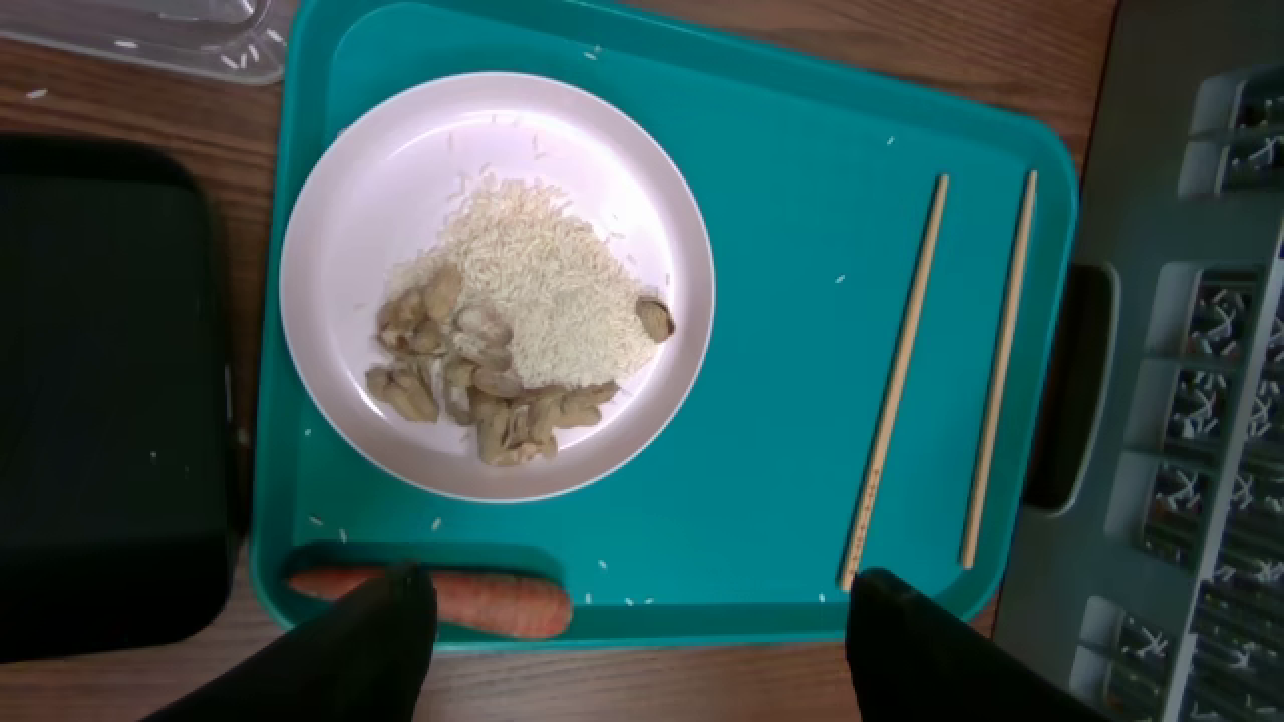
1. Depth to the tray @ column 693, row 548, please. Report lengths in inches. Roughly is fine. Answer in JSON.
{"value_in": 14}
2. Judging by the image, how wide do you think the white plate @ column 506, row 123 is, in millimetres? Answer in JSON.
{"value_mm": 186}
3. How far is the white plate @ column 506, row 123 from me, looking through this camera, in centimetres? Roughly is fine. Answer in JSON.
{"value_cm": 28}
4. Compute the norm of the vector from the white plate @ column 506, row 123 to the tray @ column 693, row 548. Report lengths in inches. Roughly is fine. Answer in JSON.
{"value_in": 9}
